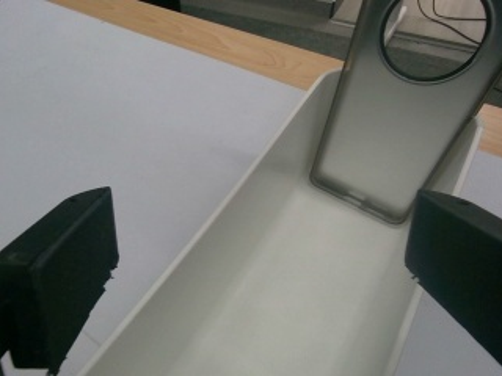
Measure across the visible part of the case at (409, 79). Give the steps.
Actual span ≈ 8.1 cm
Edges: (352, 45), (472, 117)
Span in the image = sqrt((472 - 352)^2 + (117 - 45)^2) = 140 px
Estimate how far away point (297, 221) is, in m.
0.266
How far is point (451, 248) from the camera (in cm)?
8.1
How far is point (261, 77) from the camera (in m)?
0.382
